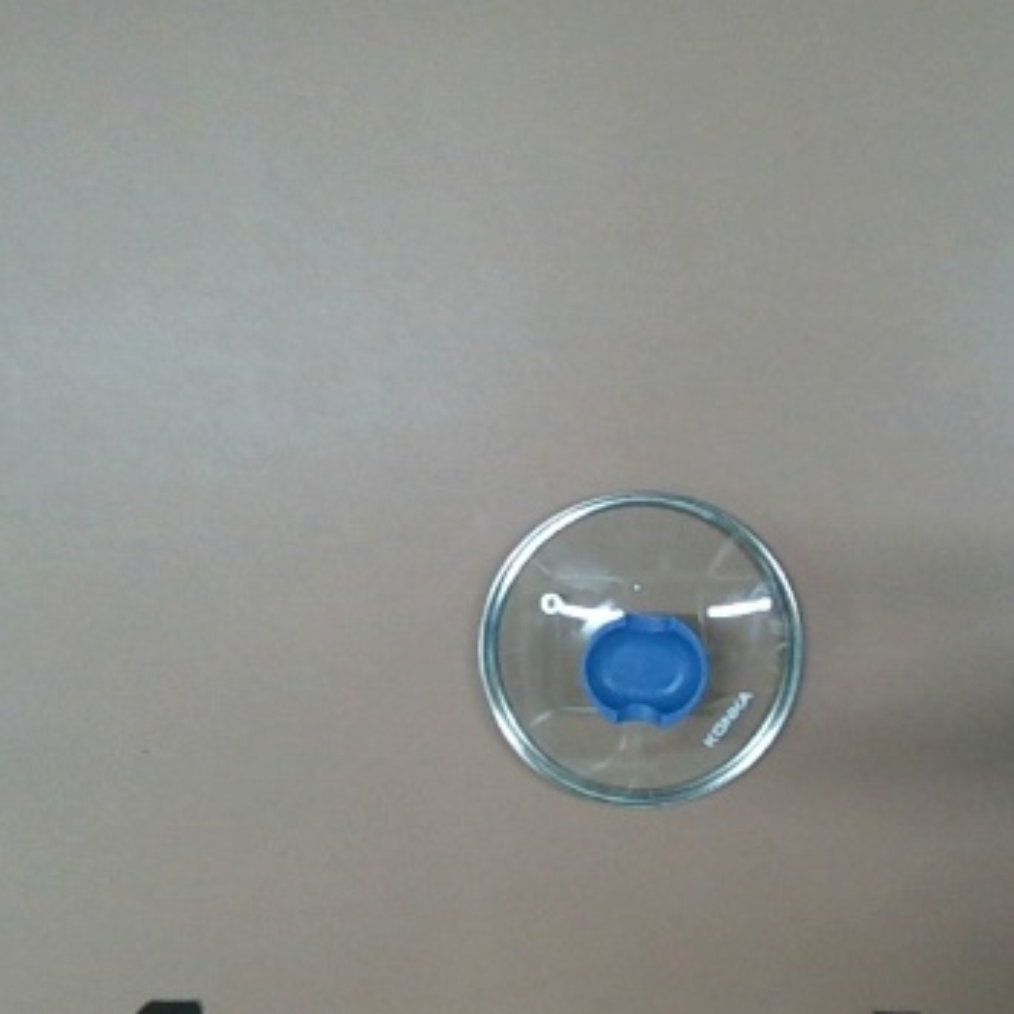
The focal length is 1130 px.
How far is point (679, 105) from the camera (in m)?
0.561
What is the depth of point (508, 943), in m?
0.640
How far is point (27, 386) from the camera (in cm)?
58.5
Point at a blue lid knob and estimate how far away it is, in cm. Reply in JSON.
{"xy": [647, 661], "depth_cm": 54.2}
